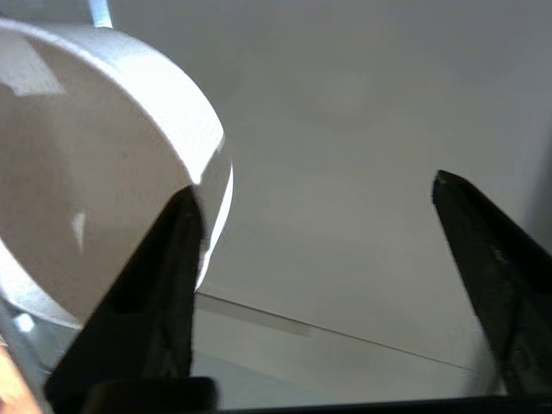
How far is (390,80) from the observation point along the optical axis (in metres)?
0.200

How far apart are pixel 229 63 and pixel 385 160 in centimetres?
11.3

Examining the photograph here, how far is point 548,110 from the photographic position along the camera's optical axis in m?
0.176

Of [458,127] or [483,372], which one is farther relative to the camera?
[483,372]

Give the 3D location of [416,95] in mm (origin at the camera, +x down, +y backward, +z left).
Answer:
(-60, -198, -75)

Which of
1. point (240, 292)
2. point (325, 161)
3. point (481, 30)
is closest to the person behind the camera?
point (481, 30)

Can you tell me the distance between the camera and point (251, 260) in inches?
12.21

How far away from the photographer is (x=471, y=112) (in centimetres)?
19.1

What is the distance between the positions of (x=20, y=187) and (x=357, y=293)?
8.71 inches

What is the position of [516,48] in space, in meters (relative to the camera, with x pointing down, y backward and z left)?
(-0.075, -0.170, -0.113)

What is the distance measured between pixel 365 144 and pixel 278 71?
6.8cm

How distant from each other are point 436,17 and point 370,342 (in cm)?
23.9

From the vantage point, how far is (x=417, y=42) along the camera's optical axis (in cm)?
18.6

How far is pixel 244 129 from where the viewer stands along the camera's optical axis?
0.253 m

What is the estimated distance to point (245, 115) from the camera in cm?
24.7

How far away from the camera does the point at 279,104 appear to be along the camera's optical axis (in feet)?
0.766

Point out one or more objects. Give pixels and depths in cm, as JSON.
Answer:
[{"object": "cream-white bowl", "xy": [58, 173], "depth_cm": 16.8}]

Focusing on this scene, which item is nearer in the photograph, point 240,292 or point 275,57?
point 275,57
